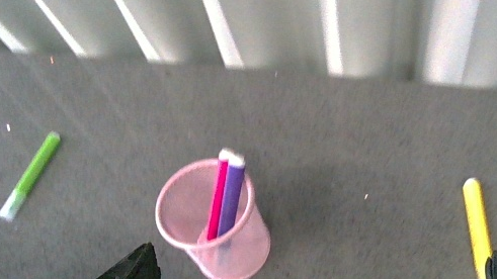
(1) To get the pink pen at (223, 164) to the pink cup at (229, 258), which way does it have to go in the frame: down or up?
Solution: down
(2) From the gripper, is the pink pen at (223, 164) toward the left or right edge of the image?
Solution: left
(3) Is moving the gripper left a move toward the pink cup at (229, 258)? (Y/N)
Solution: Y
(4) do the fingertips overshoot the pink cup at (229, 258) when the gripper goes 30 cm forward? (Y/N)
Solution: Y
